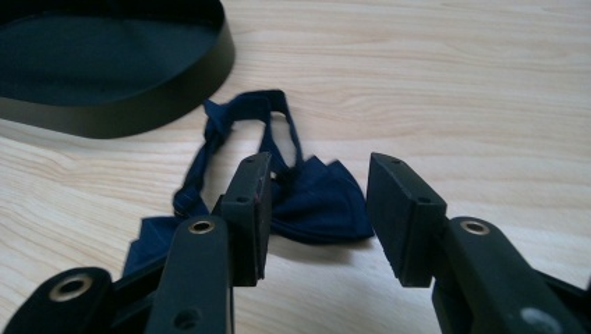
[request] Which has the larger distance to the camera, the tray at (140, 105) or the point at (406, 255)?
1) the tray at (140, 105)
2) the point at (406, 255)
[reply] 1
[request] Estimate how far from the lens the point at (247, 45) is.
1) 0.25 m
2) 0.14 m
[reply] 1
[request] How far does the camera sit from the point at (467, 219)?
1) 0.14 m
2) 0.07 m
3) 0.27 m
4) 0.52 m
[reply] 2
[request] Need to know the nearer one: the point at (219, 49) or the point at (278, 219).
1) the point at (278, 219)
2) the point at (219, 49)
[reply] 1
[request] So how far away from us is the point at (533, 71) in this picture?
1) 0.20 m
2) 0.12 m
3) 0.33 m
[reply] 1
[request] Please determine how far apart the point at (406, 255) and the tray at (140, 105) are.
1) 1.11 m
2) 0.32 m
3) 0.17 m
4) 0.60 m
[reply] 3
